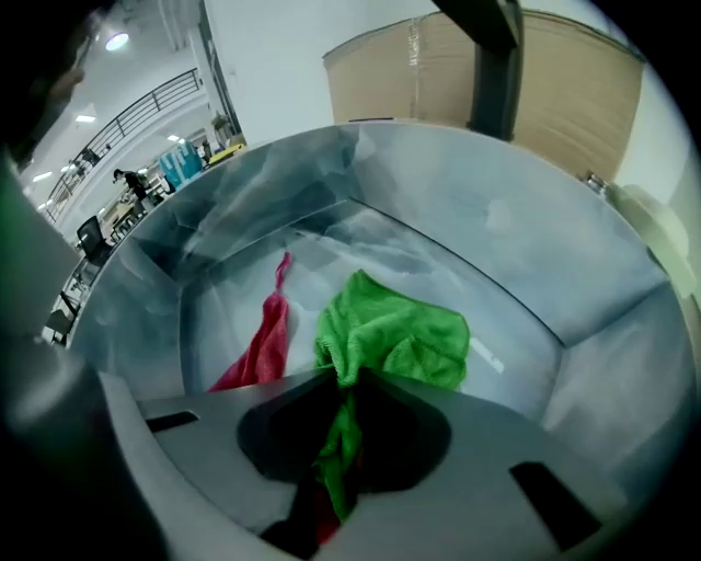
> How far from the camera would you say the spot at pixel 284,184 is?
Around 218 millimeters.
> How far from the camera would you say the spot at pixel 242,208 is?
Around 202 millimeters.
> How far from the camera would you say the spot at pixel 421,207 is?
Around 185 millimeters.
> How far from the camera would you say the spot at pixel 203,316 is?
Around 161 millimeters.
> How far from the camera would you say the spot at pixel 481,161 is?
Around 100 millimeters.
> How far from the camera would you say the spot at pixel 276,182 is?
Around 210 millimeters.
